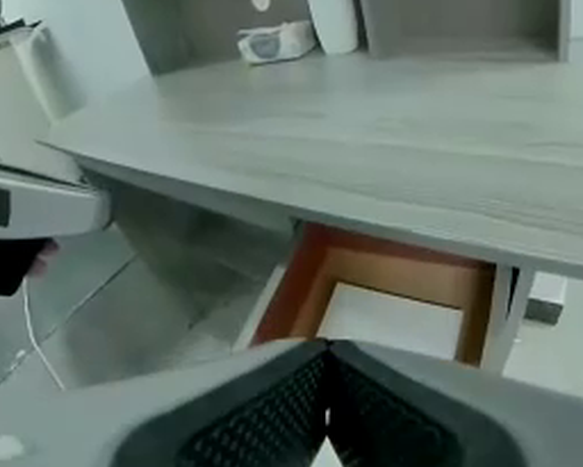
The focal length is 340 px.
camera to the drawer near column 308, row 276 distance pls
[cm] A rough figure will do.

34 centimetres

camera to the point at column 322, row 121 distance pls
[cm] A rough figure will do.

32 centimetres

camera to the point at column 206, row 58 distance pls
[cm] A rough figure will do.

81 centimetres

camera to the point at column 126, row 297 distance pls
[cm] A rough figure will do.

96 centimetres

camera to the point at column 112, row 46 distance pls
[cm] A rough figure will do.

103 centimetres

